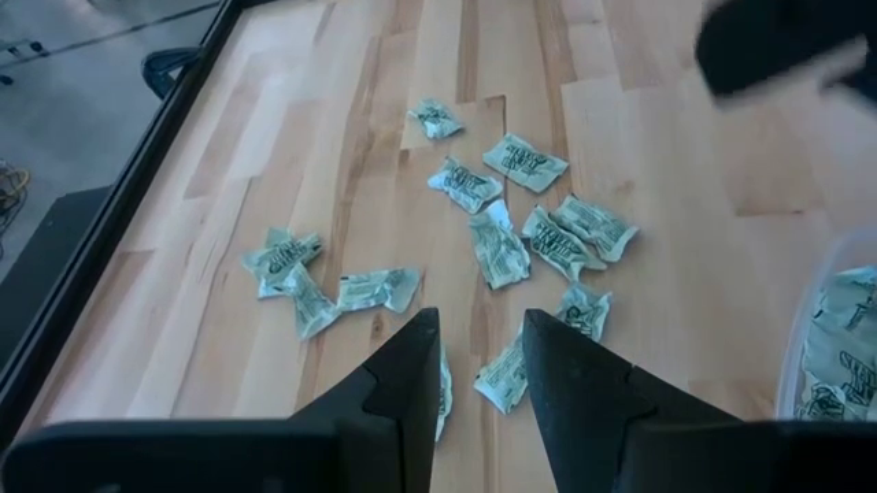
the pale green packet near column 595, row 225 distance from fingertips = 7.2 in
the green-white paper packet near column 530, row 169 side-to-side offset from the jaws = Right: 2.0 in
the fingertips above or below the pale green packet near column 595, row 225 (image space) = Below
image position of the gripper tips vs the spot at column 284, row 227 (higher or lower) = Lower
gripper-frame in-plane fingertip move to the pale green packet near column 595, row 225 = Right: 3.2 in, then down: 0.9 in
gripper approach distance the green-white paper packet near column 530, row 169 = 8.4 in
